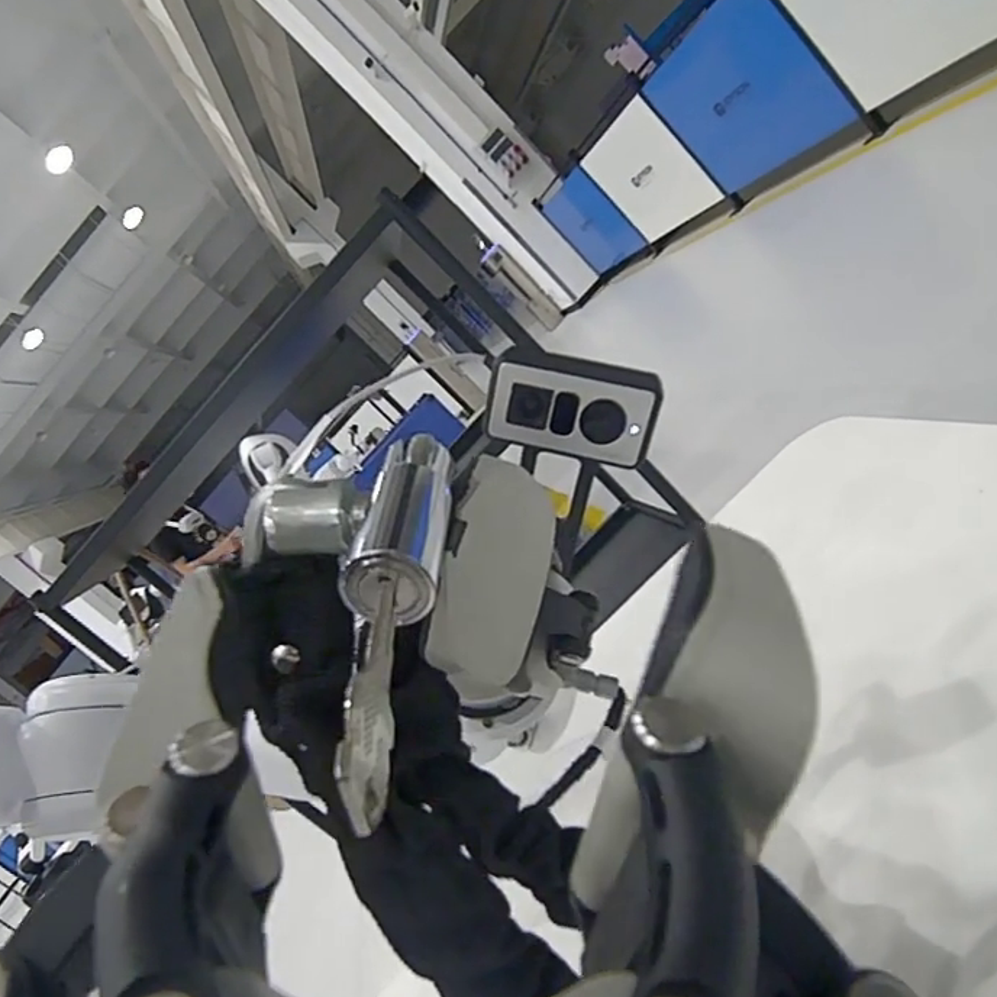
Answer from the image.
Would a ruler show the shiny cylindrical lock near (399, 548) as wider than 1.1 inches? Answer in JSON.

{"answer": false}

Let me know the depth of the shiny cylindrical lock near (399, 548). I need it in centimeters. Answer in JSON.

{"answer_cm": 13.1}

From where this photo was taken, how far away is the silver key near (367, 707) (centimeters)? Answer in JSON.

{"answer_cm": 13.1}

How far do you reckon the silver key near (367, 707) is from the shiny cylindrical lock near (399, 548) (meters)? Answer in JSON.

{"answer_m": 0.031}

